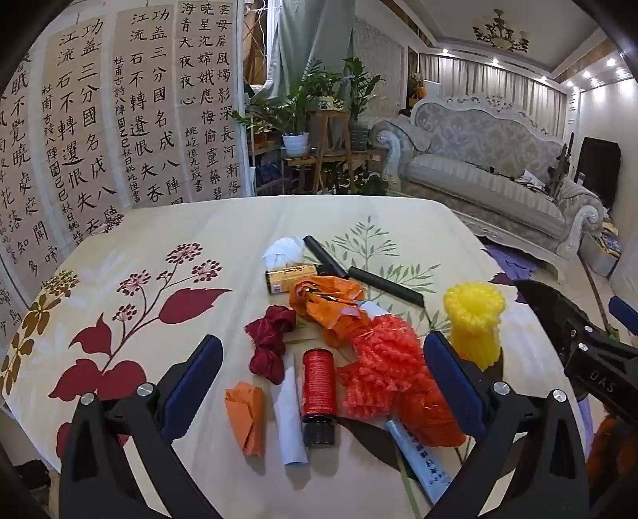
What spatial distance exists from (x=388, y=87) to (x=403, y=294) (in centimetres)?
451.2

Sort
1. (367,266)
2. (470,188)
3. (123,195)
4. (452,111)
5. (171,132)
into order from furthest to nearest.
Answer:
(452,111) → (470,188) → (171,132) → (123,195) → (367,266)

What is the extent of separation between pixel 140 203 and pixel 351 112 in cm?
126.2

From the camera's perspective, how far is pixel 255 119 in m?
1.192

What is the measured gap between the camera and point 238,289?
25.1 cm

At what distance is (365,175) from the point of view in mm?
1652

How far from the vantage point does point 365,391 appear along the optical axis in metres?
0.132

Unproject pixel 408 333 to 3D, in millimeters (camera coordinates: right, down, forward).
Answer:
(58, 44, 154)

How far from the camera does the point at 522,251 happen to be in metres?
1.400

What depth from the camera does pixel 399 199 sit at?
45.4cm

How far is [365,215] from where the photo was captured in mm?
394

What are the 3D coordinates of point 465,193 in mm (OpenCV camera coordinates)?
(955, -505, 1376)

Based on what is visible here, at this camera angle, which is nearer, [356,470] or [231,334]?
[356,470]

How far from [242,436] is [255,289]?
0.155m

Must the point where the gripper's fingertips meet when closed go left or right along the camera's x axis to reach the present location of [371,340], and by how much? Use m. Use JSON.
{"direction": "right", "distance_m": 0.031}

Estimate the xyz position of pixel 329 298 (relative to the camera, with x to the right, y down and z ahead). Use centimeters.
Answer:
(0.6, 2.2, 18.5)

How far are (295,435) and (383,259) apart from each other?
22.6 cm

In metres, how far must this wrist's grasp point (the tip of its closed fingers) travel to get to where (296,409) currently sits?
0.063

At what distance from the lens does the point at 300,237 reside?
0.337 m

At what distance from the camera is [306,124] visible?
132.3cm

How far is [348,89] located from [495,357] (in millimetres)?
1541

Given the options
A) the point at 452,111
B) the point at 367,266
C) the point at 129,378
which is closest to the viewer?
the point at 129,378

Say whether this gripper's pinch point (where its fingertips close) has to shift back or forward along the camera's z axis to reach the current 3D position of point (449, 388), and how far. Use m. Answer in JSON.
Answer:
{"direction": "back", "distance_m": 0.050}

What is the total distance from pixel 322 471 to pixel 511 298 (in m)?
0.275

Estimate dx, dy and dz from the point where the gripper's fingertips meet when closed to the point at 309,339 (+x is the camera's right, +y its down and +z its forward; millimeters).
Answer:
(-11, 25, 73)

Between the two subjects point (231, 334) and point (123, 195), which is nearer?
point (231, 334)

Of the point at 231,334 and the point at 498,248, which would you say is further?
the point at 498,248
